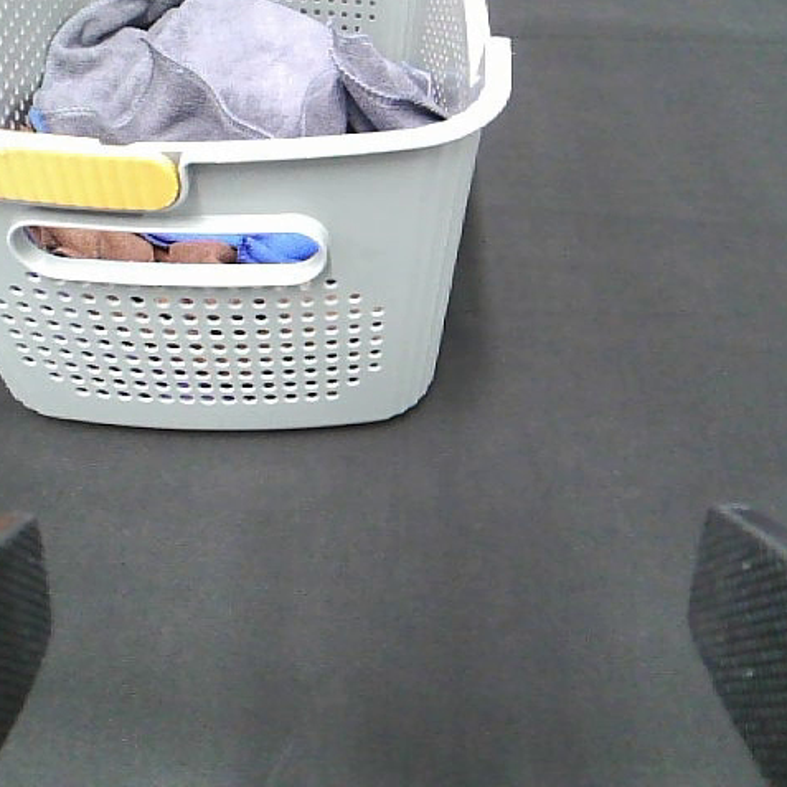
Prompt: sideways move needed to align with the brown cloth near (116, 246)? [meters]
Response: Left: 0.13 meters.

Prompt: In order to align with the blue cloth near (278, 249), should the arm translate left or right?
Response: Left.

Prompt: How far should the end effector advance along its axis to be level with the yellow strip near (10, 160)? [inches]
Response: Approx. 7 inches.

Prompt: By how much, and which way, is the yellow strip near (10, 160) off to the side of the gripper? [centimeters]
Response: Left: 12 centimeters.

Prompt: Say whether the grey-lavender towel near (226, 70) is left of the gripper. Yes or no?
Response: Yes.

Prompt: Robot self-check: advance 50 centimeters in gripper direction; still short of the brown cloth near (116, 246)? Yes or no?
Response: No.

